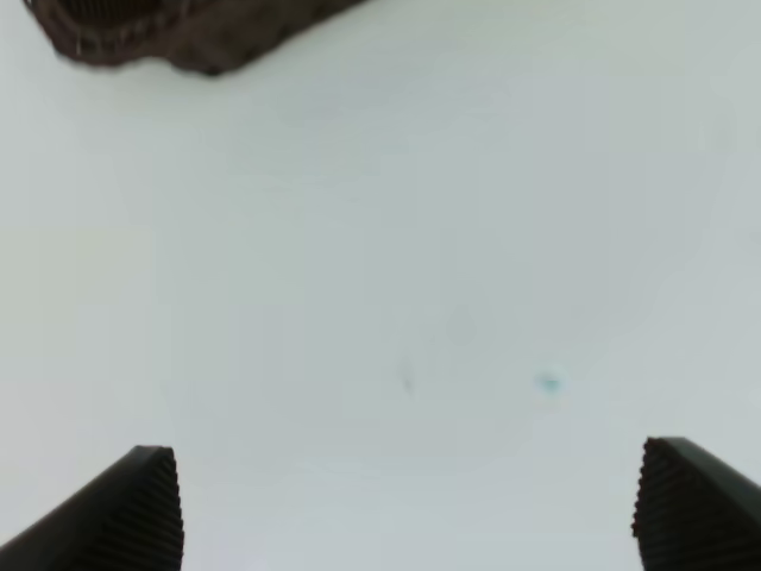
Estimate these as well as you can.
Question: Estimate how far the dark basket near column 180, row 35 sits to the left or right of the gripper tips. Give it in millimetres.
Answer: left 91 millimetres

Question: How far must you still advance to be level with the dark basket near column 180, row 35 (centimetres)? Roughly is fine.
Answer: about 23 centimetres

